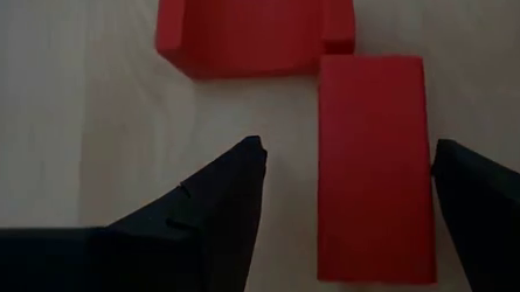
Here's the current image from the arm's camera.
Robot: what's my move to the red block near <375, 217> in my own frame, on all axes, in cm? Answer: right: 0.6 centimetres, down: 0.6 centimetres and back: 1.9 centimetres
